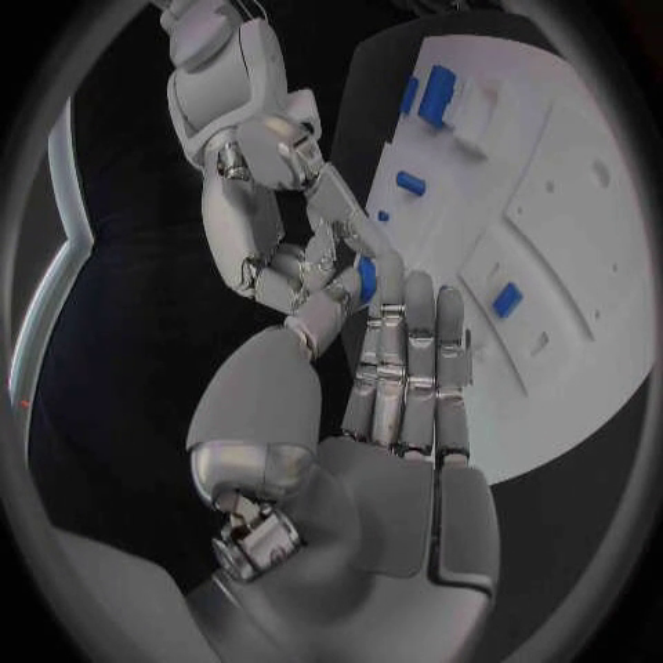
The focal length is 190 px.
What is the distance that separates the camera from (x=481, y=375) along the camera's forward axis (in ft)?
0.498

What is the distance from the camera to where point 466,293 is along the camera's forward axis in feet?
0.546

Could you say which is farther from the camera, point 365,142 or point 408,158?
point 365,142

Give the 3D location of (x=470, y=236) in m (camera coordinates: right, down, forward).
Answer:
(0.140, -0.079, 0.153)

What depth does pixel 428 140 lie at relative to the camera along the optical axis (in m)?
0.176

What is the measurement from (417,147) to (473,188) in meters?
0.108

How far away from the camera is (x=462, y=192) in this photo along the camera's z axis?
152 millimetres

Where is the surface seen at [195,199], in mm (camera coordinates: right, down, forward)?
(-869, -664, 861)

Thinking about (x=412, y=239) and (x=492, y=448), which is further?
(x=412, y=239)

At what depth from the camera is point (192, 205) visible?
87.5 centimetres

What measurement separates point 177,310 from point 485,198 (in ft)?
3.591

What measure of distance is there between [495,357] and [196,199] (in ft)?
4.669

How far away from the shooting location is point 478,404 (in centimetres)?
15.4

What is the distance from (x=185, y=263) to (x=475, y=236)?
3.972ft

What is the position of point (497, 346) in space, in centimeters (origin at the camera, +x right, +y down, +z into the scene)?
(15.2, 1.0, 13.4)

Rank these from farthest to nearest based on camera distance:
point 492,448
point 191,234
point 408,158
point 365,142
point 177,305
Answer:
point 191,234
point 177,305
point 365,142
point 408,158
point 492,448

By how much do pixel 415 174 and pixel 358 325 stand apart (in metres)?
0.286

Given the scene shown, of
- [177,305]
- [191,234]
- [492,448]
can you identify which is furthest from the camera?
[191,234]

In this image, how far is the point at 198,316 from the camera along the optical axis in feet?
2.431

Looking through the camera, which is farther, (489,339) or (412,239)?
(412,239)

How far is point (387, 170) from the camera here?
249 mm

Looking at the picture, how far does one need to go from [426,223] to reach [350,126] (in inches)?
15.25

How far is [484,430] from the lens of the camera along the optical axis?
0.478 ft
